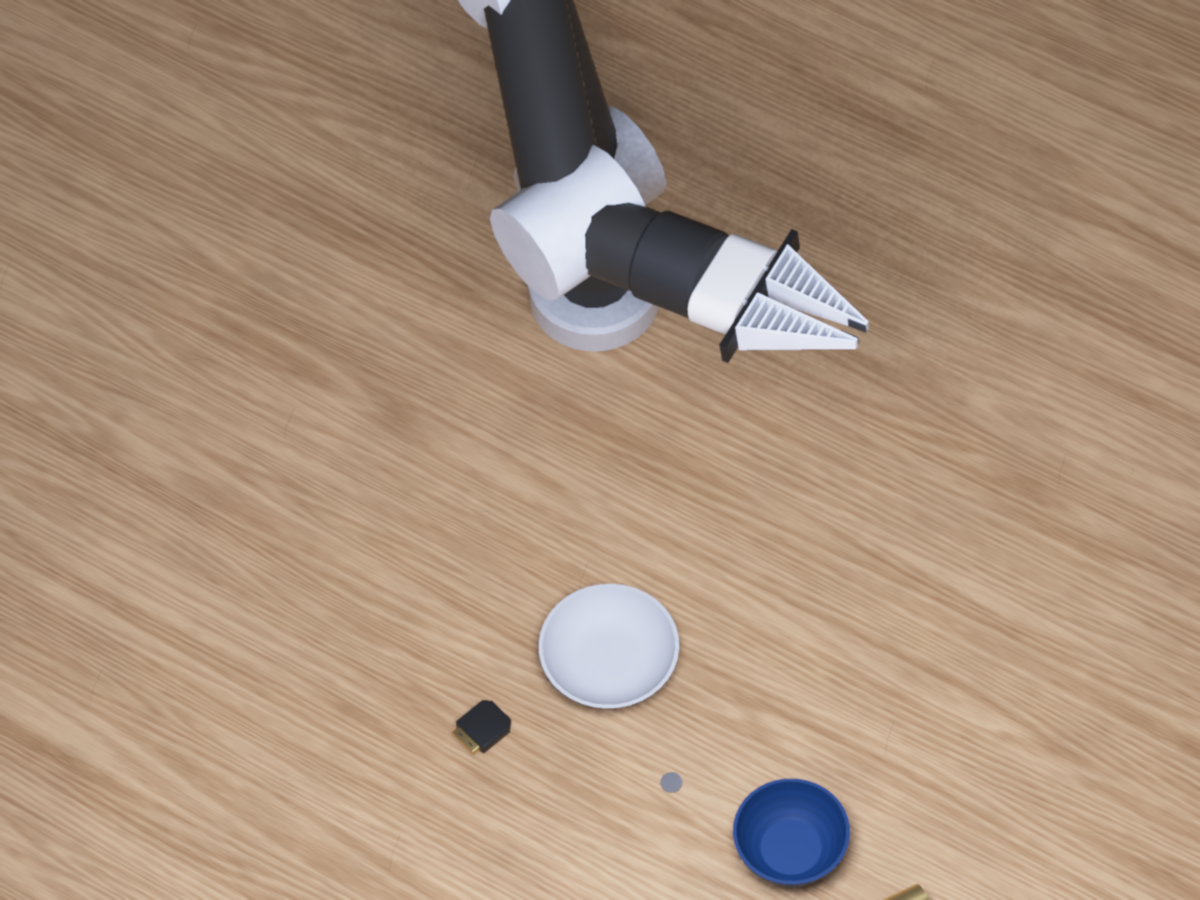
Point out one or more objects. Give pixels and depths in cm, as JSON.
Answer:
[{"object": "bowl", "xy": [791, 832], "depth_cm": 398.5}, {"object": "plug", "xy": [482, 727], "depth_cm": 403.0}]

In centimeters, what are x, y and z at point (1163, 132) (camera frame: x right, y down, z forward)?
(48.3, -27.2, 431.3)

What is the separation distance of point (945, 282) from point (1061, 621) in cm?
33.5

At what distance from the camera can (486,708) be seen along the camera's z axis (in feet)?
13.250

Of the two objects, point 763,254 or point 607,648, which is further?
point 607,648

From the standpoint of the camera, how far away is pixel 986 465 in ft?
13.625

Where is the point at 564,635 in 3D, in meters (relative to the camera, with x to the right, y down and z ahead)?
(-0.029, 0.150, 4.072)

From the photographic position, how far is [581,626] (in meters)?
4.079

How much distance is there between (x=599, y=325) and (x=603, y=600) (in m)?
0.250

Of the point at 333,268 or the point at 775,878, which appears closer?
the point at 775,878

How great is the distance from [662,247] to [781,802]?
1.555ft

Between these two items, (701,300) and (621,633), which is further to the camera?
(621,633)

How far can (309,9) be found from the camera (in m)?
4.398

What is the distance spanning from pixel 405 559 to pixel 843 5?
2.166 ft

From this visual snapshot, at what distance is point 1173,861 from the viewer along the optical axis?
156.26 inches

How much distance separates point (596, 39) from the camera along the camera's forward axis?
4.375m

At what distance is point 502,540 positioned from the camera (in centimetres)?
412.8

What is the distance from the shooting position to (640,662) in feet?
13.333
